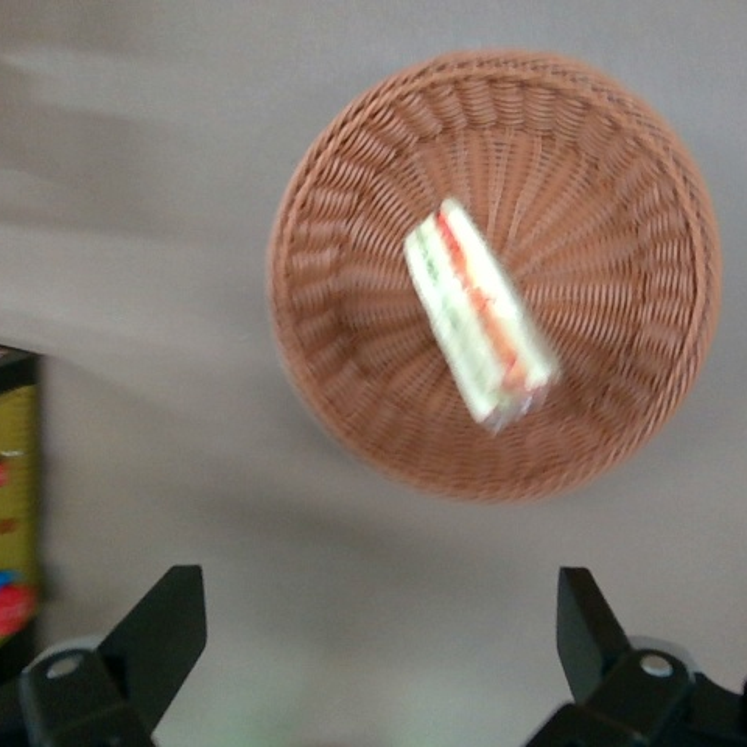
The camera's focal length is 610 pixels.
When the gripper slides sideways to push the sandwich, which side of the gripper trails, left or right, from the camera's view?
Left.
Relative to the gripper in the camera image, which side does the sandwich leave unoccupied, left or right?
Left.
